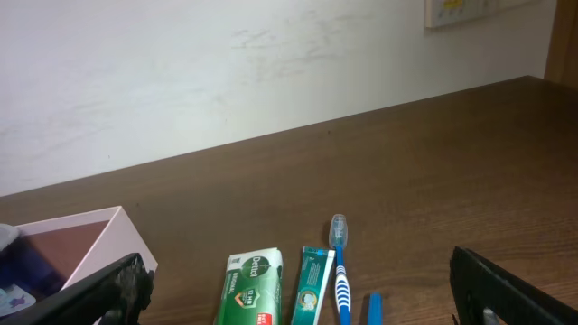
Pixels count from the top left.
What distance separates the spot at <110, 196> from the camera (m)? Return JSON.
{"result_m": 0.53}
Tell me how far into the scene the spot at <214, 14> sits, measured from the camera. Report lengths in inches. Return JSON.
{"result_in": 20}
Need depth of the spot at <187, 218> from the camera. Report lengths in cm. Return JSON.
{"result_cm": 42}
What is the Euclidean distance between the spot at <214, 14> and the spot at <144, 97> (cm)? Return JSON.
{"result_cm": 21}
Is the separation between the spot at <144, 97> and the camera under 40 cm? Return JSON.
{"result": false}
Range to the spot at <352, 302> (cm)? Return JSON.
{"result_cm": 26}
